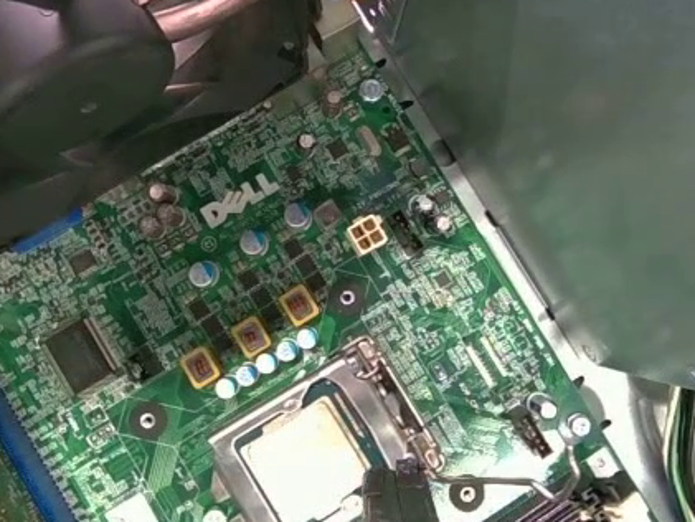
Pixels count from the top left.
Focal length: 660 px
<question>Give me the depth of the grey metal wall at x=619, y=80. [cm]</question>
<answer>around 11.6 cm</answer>
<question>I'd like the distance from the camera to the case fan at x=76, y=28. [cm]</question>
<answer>around 10.5 cm</answer>
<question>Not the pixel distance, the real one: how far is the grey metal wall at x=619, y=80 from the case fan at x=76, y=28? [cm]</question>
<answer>around 9.5 cm</answer>
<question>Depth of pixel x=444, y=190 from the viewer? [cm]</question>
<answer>around 22.0 cm</answer>
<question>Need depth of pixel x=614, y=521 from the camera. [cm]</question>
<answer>around 20.2 cm</answer>
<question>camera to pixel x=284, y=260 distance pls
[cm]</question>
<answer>around 21.7 cm</answer>
